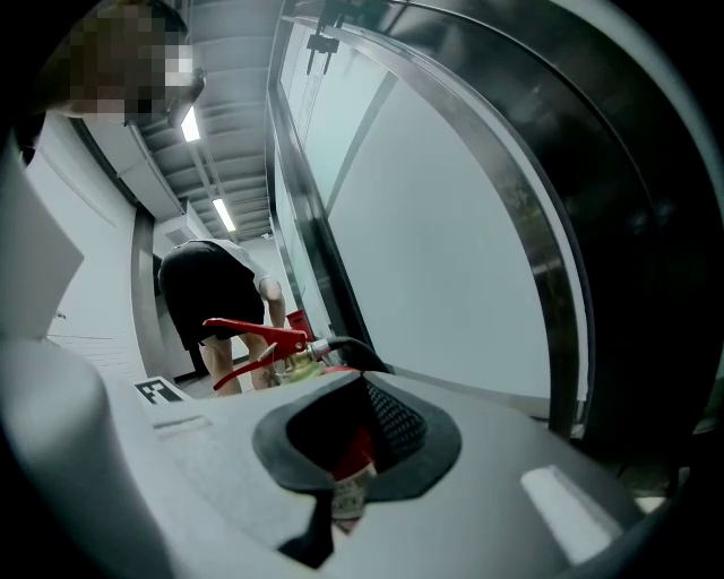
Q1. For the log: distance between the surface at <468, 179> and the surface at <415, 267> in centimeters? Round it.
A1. ~19 centimeters

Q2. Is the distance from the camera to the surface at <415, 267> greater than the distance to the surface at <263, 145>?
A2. no

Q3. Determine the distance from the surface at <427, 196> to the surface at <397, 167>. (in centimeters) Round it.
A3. ~10 centimeters

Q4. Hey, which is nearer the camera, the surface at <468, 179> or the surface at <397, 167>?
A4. the surface at <468, 179>

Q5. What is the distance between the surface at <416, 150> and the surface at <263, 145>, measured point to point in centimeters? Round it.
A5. ~335 centimeters

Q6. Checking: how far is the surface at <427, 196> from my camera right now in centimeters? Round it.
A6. ~27 centimeters

